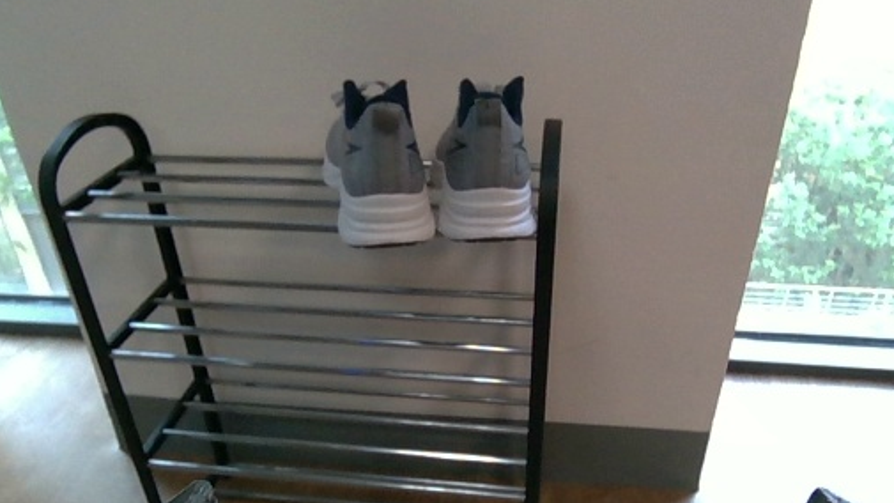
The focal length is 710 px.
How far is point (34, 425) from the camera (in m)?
1.252
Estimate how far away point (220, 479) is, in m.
1.042
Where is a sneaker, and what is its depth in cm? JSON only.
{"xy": [374, 167], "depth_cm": 56.0}
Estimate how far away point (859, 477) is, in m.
1.053
